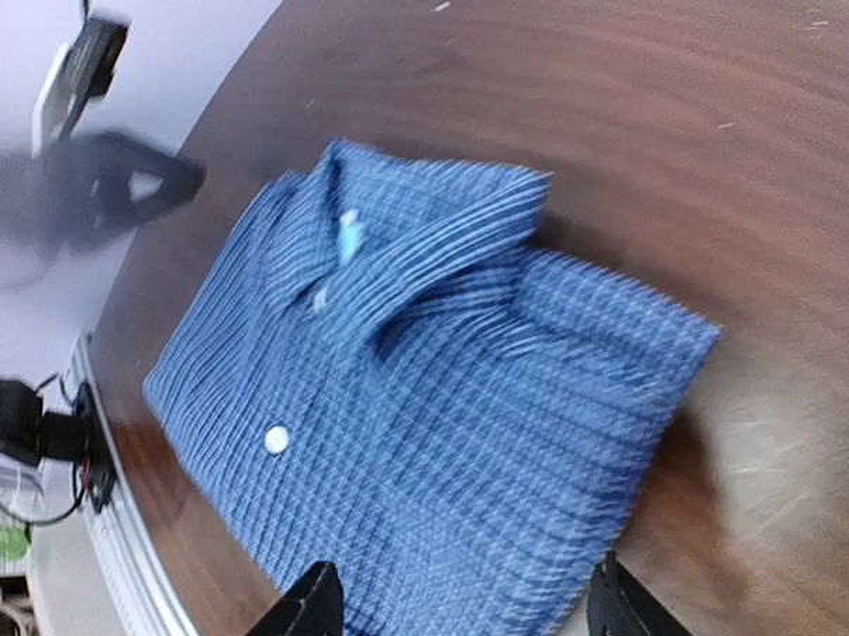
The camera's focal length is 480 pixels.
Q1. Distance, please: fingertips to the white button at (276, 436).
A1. 7 inches

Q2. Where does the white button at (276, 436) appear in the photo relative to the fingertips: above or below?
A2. Above

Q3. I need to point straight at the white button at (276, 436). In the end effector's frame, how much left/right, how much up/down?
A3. Left: 4 inches, down: 2 inches

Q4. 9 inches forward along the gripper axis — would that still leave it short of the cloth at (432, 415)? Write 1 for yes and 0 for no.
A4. 0

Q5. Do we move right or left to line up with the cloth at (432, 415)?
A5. Left

